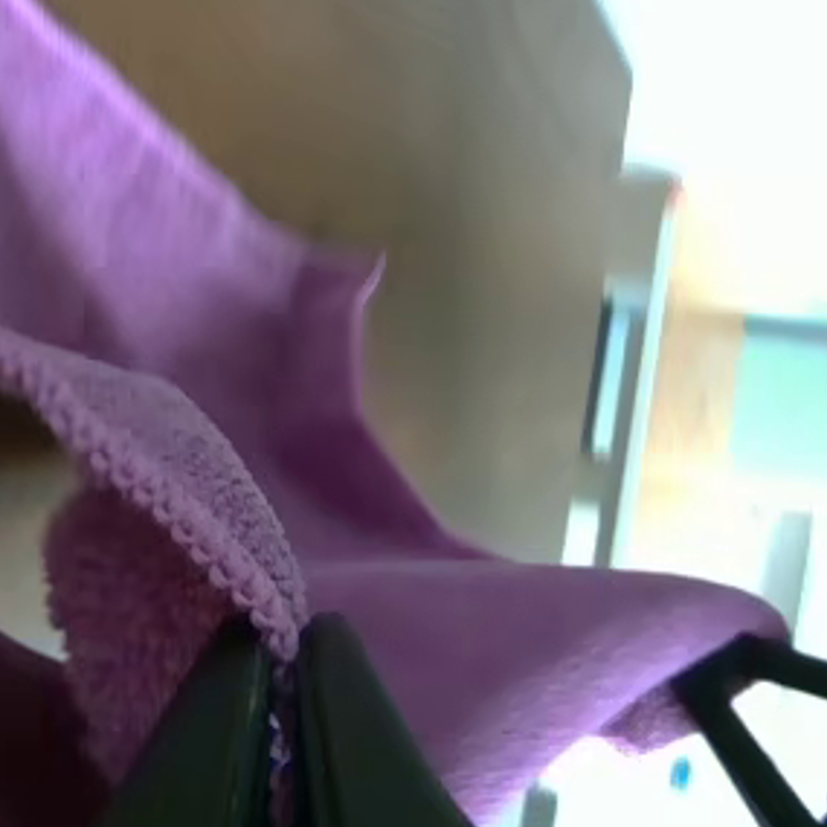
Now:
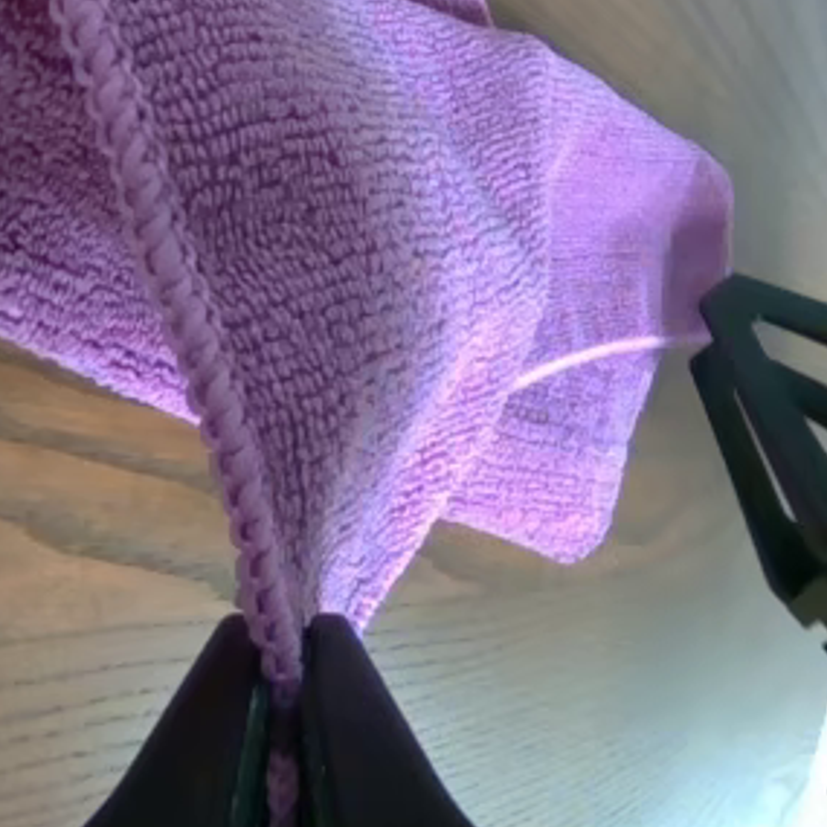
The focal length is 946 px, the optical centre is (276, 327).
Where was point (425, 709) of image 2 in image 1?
hidden
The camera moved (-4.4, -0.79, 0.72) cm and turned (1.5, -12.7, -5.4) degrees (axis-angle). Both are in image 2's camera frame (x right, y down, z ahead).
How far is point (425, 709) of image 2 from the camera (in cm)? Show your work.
In image 1: hidden, so can't triangulate
Depth by eye ≈ 28.0 cm
